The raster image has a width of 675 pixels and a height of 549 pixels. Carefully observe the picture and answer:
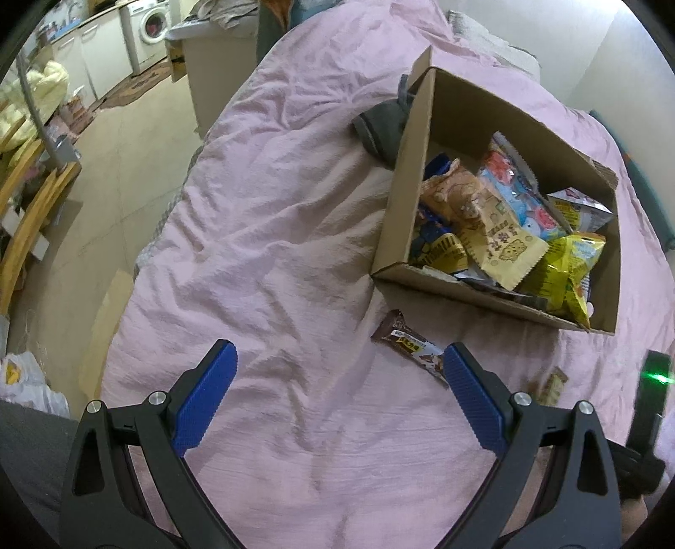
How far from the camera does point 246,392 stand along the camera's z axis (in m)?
0.166

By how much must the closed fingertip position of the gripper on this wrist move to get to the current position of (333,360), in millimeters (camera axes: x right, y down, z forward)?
(-4, 31, 54)

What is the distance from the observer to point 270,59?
10.83 inches

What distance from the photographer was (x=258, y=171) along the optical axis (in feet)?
0.826

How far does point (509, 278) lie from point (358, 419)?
0.478ft

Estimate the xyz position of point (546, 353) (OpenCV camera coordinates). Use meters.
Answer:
(0.240, 0.096, 0.219)

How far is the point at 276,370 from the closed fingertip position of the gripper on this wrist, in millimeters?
73

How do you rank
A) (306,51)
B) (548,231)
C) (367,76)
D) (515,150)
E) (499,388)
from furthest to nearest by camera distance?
1. (367,76)
2. (306,51)
3. (515,150)
4. (548,231)
5. (499,388)

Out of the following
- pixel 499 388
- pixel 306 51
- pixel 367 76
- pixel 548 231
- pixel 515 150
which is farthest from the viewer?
pixel 367 76

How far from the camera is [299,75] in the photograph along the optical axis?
29.1 cm

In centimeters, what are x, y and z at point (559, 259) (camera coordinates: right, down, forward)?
(18.9, -1.0, 16.3)

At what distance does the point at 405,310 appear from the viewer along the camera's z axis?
0.214 meters

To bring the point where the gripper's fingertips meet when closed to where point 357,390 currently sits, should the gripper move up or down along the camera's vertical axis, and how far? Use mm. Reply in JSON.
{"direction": "down", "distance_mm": 54}

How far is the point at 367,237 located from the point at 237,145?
180 millimetres

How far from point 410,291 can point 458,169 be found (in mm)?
111

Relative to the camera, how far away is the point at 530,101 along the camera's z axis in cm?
55.8

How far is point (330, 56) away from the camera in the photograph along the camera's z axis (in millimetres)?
313

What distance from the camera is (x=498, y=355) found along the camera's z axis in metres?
0.209

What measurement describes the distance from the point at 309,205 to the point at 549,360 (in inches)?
12.65

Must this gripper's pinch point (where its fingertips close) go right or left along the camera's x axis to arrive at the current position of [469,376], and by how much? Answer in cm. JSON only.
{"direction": "right", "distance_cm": 4.8}

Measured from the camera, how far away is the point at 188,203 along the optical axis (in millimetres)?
230

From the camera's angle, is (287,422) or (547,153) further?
(547,153)

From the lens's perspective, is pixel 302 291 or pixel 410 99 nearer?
pixel 302 291

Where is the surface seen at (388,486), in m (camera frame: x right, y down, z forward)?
(0.038, 0.163, 0.144)

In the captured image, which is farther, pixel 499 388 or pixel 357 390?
pixel 357 390

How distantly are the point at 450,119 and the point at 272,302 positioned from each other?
0.244m

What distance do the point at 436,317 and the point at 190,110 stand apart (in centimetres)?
146.3
